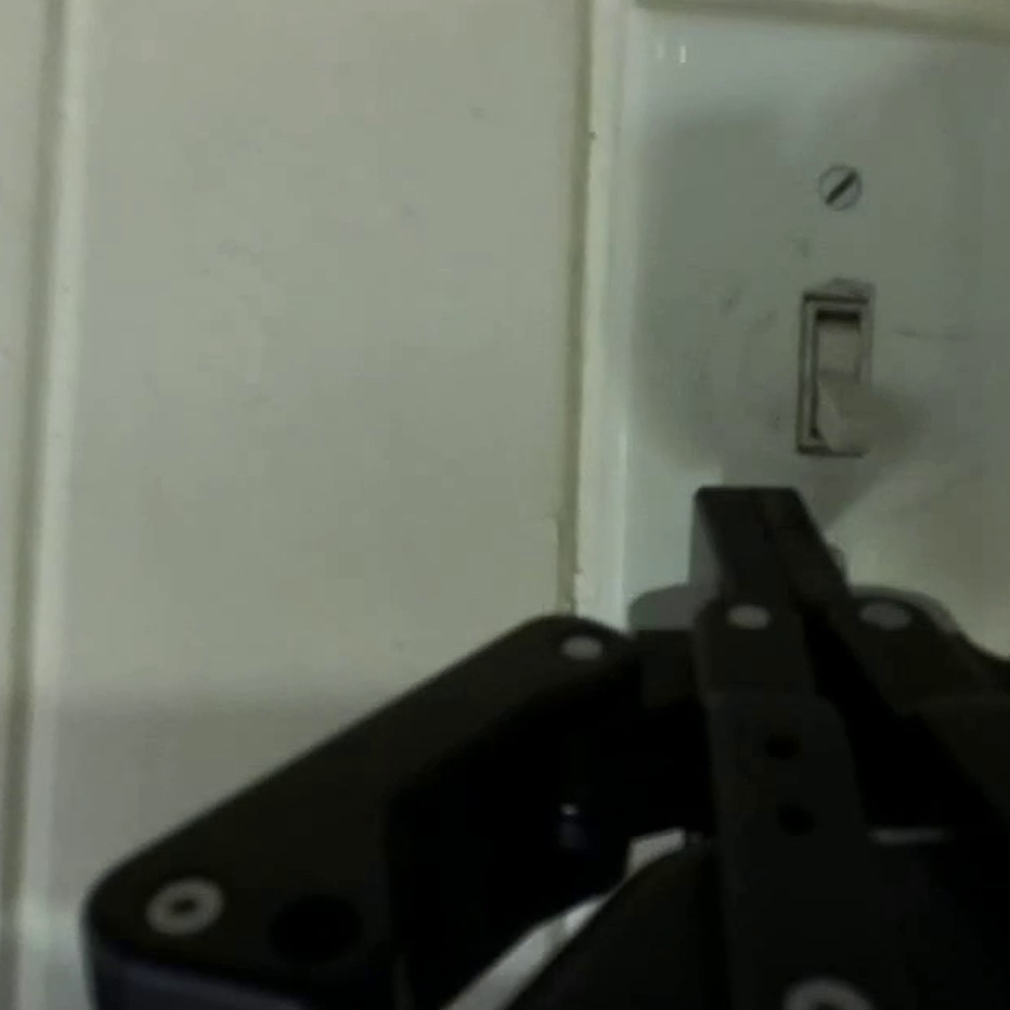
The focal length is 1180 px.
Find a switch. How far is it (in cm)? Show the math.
Position in the image: (836, 318)
Opposite edges: (832, 454), (838, 280)
Size in the image = sqrt((838 - 832)^2 + (454 - 280)^2) = 174 px
Real size: about 2.8 cm
Distance from the camera = focal length * real size / size in the image = 1180 * 2.8 / 174 = 19.0 cm
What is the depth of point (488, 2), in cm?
18.8
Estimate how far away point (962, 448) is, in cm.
19.0
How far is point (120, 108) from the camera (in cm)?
18.2
